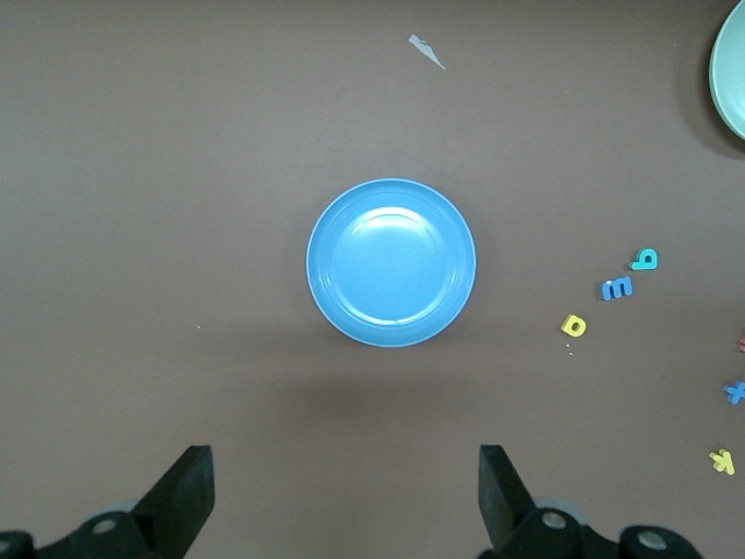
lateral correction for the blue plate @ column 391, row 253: Right
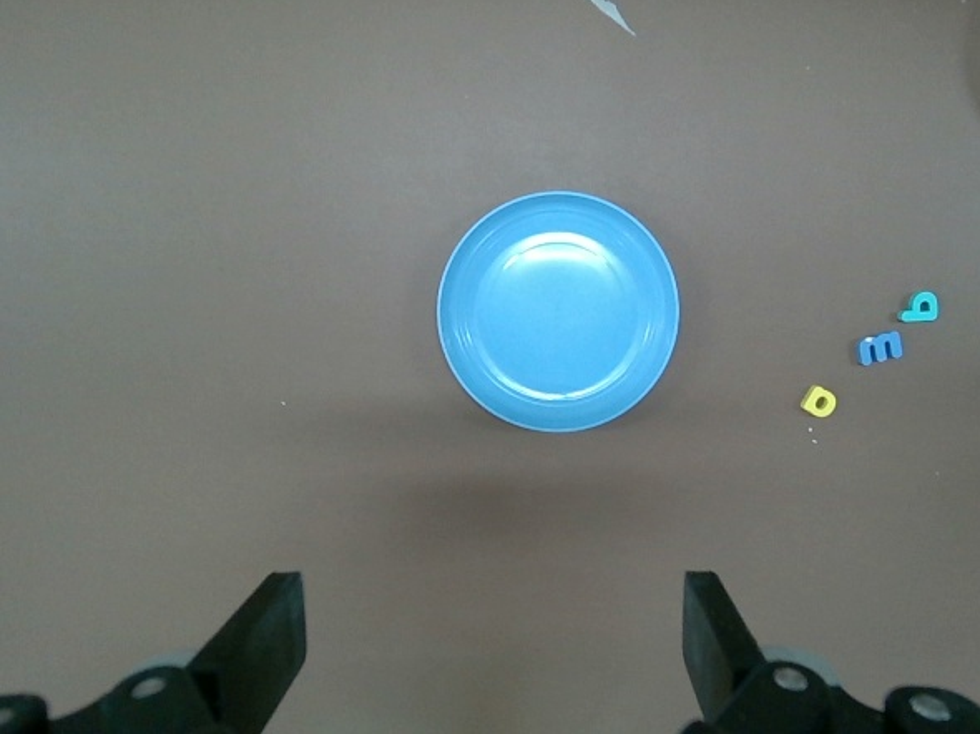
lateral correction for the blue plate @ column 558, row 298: Right
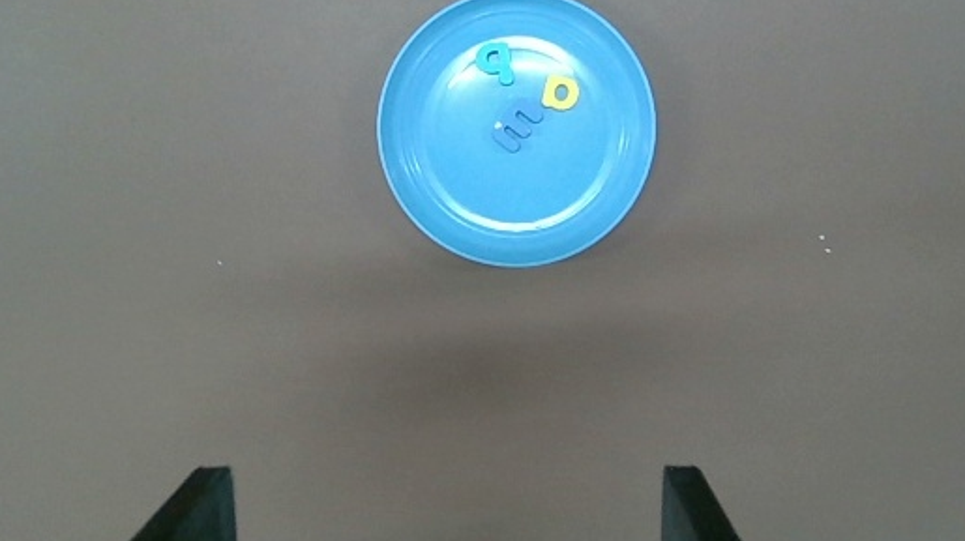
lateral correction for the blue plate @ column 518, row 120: Right
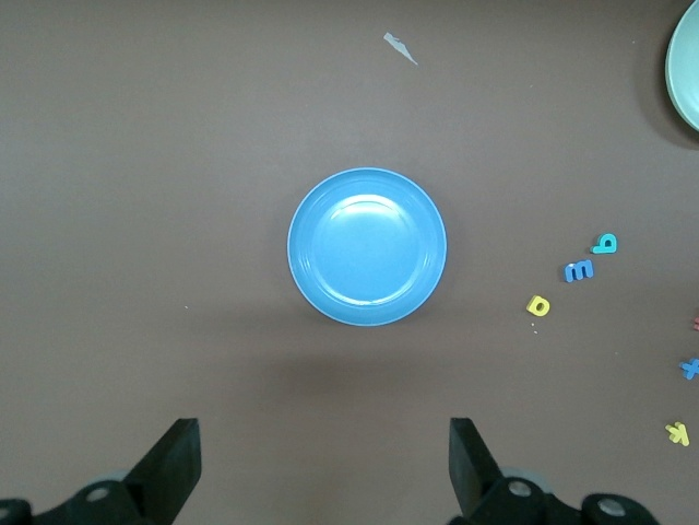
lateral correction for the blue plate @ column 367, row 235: Right
